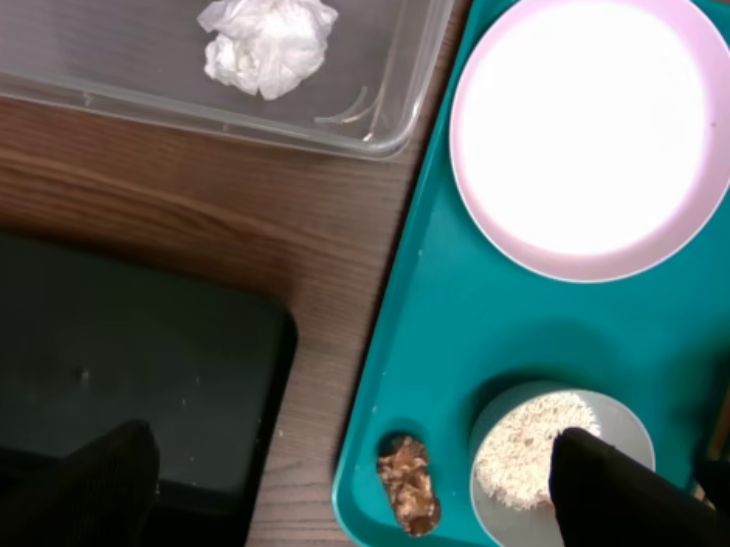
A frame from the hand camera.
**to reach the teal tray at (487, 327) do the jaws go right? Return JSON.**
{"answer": true}

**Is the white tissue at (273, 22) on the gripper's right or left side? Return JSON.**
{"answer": "left"}

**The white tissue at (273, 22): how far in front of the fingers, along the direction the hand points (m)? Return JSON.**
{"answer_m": 0.234}

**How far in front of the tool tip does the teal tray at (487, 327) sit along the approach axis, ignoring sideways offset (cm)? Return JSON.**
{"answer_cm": 22.5}

